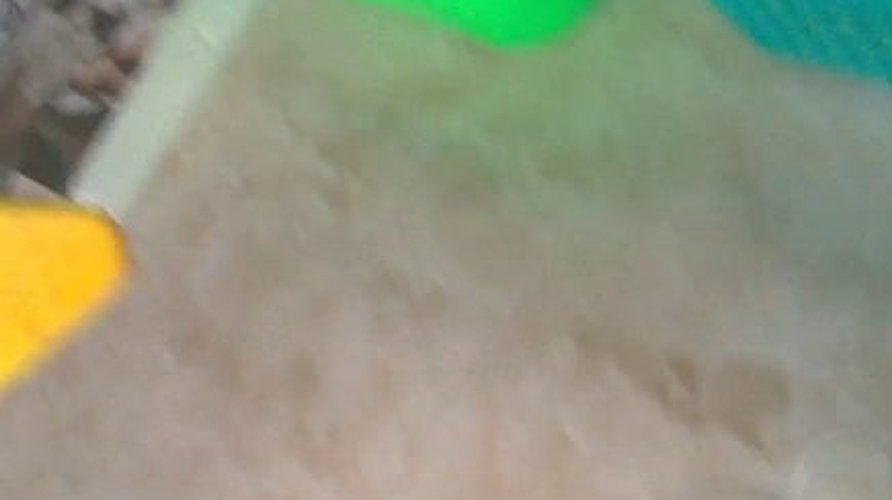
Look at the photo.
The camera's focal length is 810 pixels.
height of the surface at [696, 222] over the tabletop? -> About 0.0 centimeters.
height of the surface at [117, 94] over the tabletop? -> About 4.0 centimeters.
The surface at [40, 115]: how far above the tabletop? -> About 4.0 centimeters.
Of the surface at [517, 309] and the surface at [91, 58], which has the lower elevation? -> The surface at [517, 309].
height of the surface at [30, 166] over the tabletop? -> About 4.0 centimeters.
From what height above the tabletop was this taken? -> About 25.2 centimeters.
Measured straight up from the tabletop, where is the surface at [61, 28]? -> About 4.0 centimeters.
